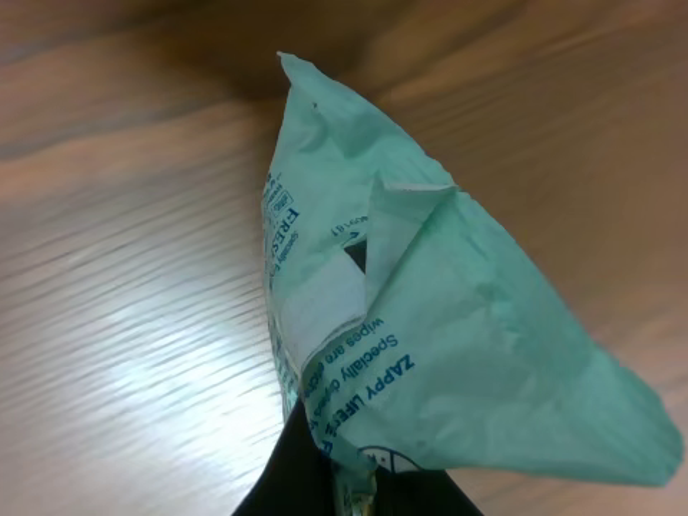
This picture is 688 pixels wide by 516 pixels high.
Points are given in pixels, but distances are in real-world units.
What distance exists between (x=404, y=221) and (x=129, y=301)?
0.131 metres

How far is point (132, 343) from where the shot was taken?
0.176 metres

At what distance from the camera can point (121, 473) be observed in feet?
0.631

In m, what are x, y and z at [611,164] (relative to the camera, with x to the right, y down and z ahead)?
(0.130, -0.046, 0.225)

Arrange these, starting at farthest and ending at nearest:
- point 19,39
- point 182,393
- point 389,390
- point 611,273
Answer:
point 611,273
point 182,393
point 19,39
point 389,390

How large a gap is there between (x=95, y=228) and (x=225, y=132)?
0.056m

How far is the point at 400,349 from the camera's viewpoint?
2.74 inches

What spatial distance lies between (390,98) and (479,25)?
0.046 m

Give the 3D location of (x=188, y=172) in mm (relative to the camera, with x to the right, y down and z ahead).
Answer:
(-55, -30, 163)

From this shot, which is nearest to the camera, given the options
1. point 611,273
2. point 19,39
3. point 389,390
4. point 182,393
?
point 389,390

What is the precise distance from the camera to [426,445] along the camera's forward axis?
0.065 metres

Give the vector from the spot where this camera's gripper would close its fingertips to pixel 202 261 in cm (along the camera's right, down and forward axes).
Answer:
(-5.2, -3.3, 8.0)

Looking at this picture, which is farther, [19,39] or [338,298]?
[19,39]

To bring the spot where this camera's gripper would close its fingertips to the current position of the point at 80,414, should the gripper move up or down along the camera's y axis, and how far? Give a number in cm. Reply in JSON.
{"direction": "down", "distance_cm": 2.7}

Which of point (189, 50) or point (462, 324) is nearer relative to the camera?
point (462, 324)

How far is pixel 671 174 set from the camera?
24.0 centimetres

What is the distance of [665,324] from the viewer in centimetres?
27.7

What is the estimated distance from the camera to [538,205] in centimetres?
21.8

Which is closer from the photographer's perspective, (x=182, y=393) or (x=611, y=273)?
(x=182, y=393)

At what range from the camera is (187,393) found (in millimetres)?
190

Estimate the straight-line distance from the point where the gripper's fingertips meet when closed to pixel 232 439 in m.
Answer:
0.128

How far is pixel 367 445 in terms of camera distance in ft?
0.217

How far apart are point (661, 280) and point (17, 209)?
0.310 m

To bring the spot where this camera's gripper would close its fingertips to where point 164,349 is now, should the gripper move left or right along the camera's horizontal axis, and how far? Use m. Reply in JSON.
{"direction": "left", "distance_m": 0.069}

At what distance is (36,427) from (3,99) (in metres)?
0.119

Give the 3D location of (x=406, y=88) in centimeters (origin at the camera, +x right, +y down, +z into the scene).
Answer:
(2.4, -6.6, 18.0)

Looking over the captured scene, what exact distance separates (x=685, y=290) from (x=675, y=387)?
7.2 cm
